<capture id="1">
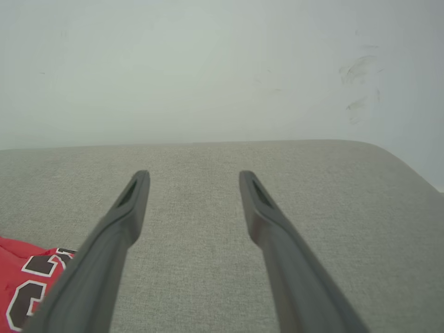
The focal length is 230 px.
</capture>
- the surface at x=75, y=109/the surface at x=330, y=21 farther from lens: the surface at x=75, y=109
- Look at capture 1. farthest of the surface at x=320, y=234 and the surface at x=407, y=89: the surface at x=407, y=89
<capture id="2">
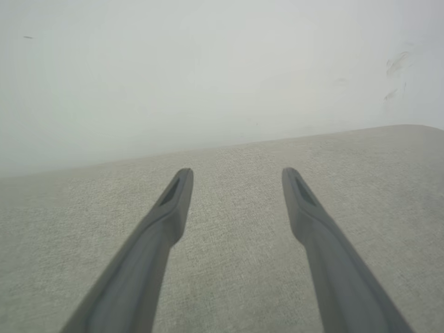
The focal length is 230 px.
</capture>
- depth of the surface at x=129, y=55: 42 cm
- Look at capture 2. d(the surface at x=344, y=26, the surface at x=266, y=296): 58 cm
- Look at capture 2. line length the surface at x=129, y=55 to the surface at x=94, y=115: 13 cm
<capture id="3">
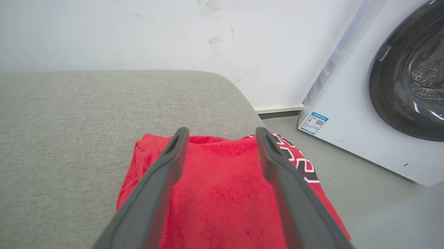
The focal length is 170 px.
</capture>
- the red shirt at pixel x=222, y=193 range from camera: 15 cm
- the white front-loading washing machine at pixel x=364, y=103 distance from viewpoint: 69 cm
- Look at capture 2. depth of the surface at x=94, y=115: 45 cm
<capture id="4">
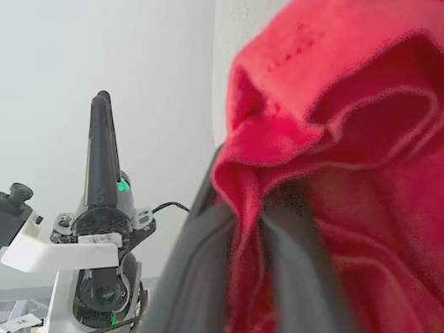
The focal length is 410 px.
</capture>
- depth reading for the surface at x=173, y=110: 78 cm
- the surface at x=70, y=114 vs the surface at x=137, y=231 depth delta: 40 cm
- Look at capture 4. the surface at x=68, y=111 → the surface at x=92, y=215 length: 48 cm
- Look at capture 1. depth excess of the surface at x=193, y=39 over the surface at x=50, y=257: 33 cm
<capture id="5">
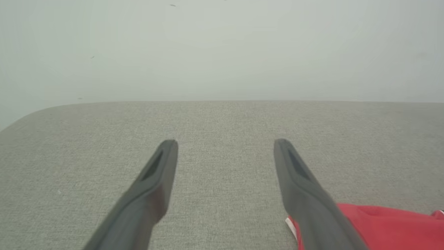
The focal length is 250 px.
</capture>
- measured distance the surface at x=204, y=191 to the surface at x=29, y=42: 62 cm
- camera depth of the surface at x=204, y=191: 27 cm
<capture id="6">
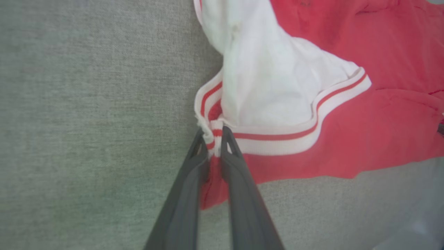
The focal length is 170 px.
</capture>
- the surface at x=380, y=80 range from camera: 19 cm
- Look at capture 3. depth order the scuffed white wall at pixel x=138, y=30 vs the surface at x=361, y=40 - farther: the surface at x=361, y=40
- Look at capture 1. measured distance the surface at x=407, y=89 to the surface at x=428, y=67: 6 cm
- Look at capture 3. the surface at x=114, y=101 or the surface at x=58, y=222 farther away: the surface at x=114, y=101
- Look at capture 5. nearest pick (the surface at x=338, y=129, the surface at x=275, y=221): the surface at x=275, y=221
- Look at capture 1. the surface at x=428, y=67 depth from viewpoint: 58 cm
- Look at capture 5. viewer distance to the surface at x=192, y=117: 42 cm
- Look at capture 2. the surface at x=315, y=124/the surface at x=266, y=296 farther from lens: the surface at x=315, y=124
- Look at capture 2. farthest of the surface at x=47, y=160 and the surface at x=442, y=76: the surface at x=442, y=76
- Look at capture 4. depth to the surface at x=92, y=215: 32 cm
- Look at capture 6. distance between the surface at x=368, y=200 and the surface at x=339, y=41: 18 cm
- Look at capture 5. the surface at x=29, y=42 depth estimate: 60 cm
